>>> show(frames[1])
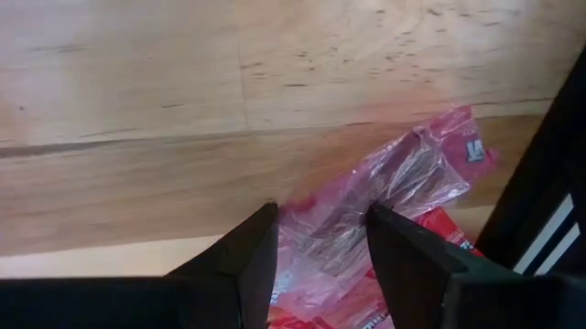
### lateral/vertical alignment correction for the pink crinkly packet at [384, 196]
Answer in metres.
Right 0.020 meters and up 0.008 meters

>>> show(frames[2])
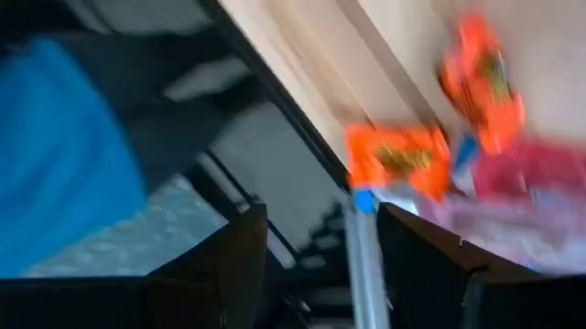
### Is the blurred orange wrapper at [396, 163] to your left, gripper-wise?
No

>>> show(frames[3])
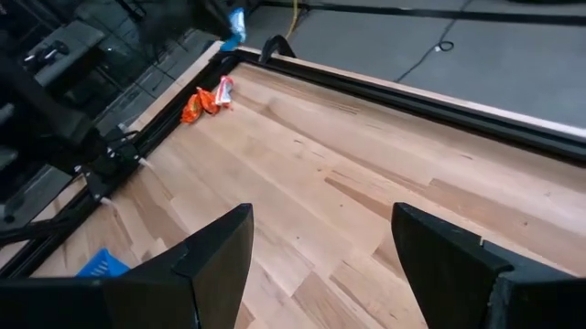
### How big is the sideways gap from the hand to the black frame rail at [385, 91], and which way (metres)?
Right 0.112 meters

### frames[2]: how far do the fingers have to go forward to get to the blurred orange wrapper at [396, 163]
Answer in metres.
0.108 meters

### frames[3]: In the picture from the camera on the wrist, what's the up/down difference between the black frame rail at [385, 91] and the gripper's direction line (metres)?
Up 0.005 meters

